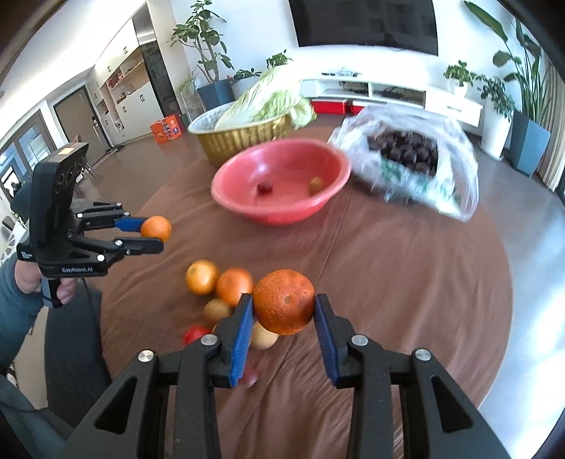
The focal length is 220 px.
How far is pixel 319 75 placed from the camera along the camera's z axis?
5.294 feet

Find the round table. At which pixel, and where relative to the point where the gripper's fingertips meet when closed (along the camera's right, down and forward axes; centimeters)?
[423,282], offset (15.6, 0.5, 7.4)

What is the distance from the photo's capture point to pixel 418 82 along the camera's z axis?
1277 millimetres

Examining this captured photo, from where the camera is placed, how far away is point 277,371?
17.4 centimetres

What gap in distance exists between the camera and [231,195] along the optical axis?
0.305 m

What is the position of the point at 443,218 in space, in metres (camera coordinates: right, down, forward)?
(0.235, -0.039, 0.253)

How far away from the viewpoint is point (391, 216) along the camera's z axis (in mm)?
272

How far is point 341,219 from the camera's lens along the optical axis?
0.283 m

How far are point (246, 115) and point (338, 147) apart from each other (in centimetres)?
18.6

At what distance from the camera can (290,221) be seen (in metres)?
0.274

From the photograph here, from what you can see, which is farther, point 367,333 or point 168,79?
point 168,79

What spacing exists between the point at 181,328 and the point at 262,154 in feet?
0.973

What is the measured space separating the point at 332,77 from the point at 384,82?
479mm

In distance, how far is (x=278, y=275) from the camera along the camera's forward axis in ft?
0.401

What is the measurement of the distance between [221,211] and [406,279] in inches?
11.21

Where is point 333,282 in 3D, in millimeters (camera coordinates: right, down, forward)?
(54, 40, 227)

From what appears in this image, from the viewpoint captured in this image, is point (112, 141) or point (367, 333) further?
point (112, 141)

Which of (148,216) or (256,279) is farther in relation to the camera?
(148,216)
